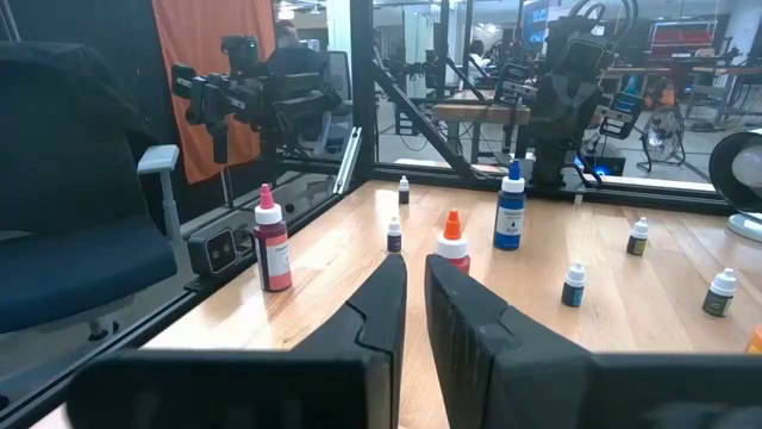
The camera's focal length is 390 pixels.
Input: How far do I shift left or right to line up with the red bottle located at <273, 242>?
Output: left by 12cm
Input: how far do I still have to push forward to be even with the red bottle located at <273, 242>
Output: approx. 27cm
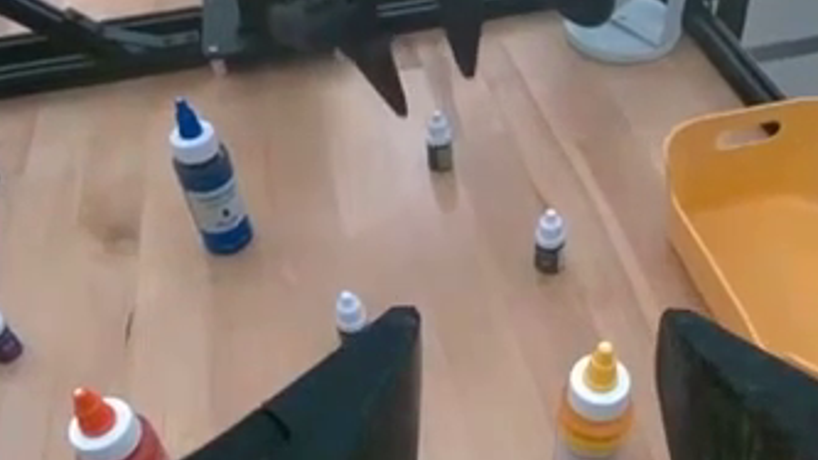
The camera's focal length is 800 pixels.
Input: How far do I shift left or right to line up with the orange-capped bottle?
Output: right by 4cm
Input: how far do I still have to push forward to be even with the orange-capped bottle
Output: approx. 21cm
